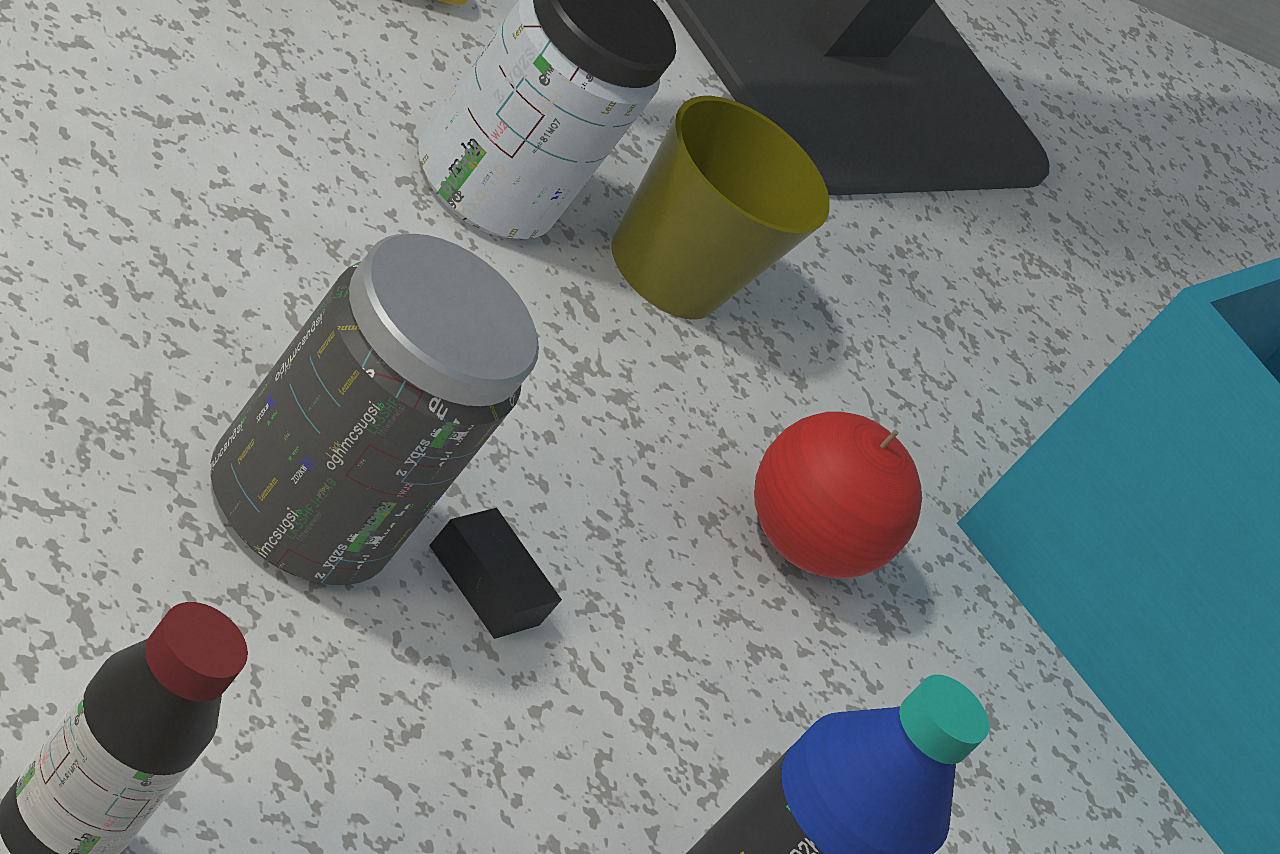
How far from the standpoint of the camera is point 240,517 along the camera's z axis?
48.13 inches

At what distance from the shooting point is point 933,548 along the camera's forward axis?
1490 mm

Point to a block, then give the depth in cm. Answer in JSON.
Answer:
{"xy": [495, 572], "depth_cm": 127.6}

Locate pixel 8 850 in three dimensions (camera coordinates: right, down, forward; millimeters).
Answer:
(-211, 141, 1071)

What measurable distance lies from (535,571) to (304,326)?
152mm

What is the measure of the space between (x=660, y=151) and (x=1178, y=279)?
0.442 metres

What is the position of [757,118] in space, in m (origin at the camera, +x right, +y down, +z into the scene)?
(0.055, -0.145, 1.504)

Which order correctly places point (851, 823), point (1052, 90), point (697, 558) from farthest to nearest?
point (1052, 90), point (697, 558), point (851, 823)

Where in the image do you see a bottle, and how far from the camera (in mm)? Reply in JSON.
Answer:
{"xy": [861, 781], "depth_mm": 1145}

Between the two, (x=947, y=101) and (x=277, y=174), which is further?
(x=947, y=101)

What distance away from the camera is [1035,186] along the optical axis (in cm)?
177.2

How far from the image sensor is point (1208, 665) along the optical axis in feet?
4.743

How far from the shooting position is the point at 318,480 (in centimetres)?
119.8

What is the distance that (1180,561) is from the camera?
4.738 feet

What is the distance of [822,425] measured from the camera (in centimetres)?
139.5

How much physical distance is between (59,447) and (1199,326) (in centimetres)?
51.2

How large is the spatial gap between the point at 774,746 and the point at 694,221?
0.258 meters

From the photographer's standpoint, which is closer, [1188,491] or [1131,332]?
[1188,491]

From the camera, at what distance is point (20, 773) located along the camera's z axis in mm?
1095
